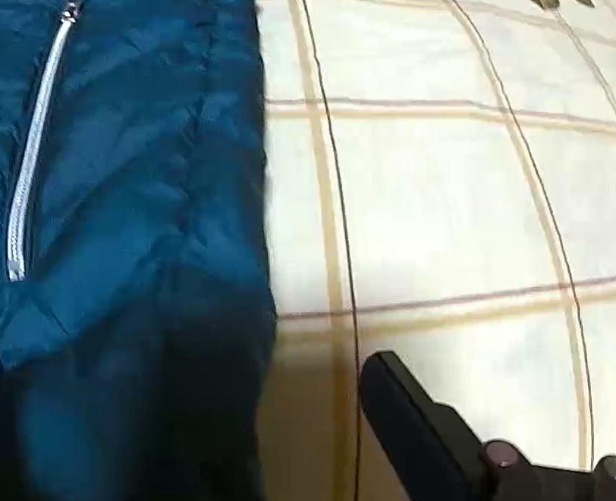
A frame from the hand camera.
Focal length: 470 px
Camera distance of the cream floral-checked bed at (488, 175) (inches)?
Depth: 8.0in.

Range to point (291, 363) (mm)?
Somewhere near 154mm.

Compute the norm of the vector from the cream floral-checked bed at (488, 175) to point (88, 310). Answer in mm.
My estimate is 177mm.

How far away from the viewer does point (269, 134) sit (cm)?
About 19.2cm from the camera.

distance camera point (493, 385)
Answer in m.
0.162m.

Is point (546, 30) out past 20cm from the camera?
yes

